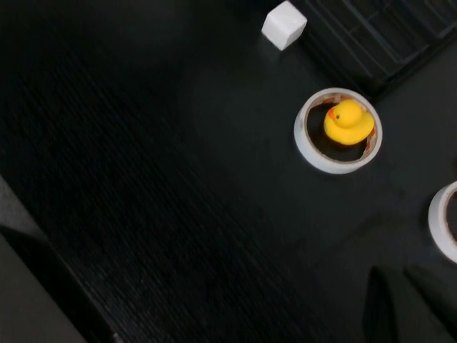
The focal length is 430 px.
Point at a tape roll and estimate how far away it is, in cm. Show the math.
Pixel: (323, 162)
Opposite edges: (310, 98), (365, 164)
Apparent span = √((365 − 310)² + (164 − 98)²) = 86 px
Actual span ≈ 9.1 cm
Depth = focal length × actual span ÷ apparent span = 430 × 9.1 ÷ 86 = 45.5 cm
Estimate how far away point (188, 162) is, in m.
0.443
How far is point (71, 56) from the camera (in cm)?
45.2
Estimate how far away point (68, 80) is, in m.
0.444
